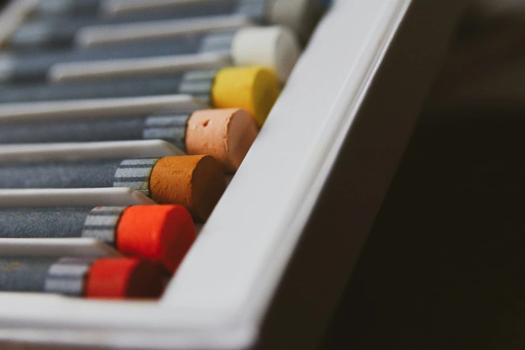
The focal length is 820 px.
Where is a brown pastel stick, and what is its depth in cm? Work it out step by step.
Location: (188, 183)
Endpoints: (150, 177), (224, 189)
Apparent span = √((224 − 150)² + (189 − 177)²) = 75 px
Actual span ≈ 1.4 cm
Depth = focal length × actual span ÷ apparent span = 820 × 1.4 ÷ 75 = 15.3 cm
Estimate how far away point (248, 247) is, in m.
0.13
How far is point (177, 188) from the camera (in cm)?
15.1
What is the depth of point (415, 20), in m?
0.17
